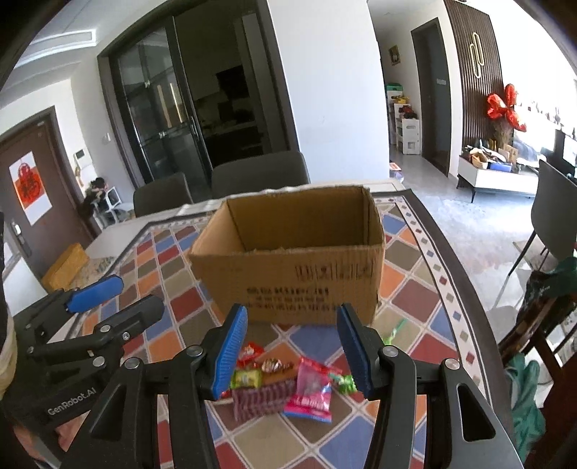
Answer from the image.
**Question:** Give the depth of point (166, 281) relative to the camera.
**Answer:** About 464 mm.

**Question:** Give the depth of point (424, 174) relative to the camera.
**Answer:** About 2360 mm.

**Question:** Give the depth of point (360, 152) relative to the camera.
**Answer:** About 1318 mm.

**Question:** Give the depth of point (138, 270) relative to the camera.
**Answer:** About 525 mm.

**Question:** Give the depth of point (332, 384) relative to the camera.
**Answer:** About 237 mm.

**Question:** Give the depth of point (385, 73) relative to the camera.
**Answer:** About 3155 mm.

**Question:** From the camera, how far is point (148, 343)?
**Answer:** I'd say 329 mm.

